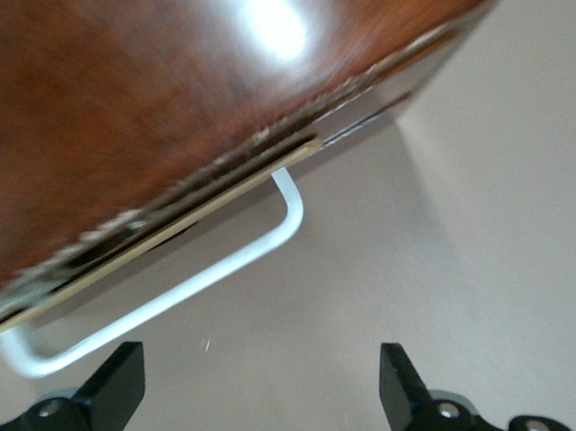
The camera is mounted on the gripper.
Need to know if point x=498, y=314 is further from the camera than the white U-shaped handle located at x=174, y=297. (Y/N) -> Y
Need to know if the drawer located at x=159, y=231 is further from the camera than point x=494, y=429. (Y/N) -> Y
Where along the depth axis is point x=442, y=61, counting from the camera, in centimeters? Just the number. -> 18.3
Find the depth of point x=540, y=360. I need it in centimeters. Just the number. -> 32.8
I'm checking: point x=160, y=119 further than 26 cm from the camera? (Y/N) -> N
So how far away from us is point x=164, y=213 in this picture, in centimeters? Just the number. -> 15.9
